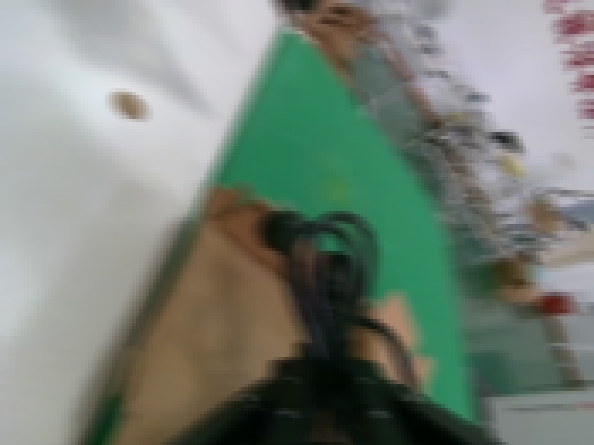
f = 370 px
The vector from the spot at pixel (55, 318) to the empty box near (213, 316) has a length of 106 millimetres.
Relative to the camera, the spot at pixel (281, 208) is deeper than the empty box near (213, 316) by 122 millimetres.
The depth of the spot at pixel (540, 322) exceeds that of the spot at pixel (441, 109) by 952 millimetres.
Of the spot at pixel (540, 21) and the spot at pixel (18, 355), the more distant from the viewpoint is the spot at pixel (540, 21).
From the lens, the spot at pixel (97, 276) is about 229 millimetres away.
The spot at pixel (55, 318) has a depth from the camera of 203 millimetres.
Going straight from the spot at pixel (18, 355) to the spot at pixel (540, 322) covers 6847 millimetres.
